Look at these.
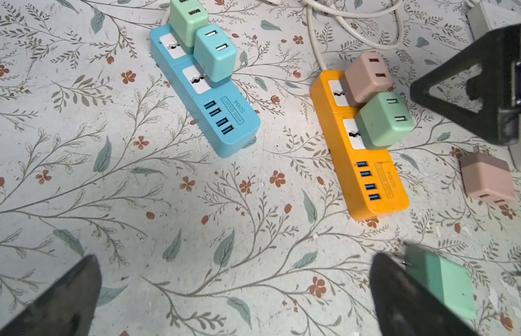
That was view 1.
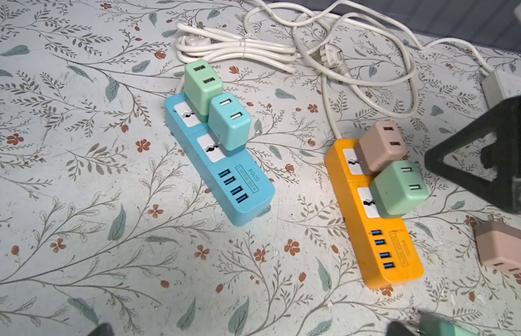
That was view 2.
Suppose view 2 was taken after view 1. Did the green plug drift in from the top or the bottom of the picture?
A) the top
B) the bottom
A)
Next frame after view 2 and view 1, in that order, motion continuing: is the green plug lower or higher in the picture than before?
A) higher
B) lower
A)
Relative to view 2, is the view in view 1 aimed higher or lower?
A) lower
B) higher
A)
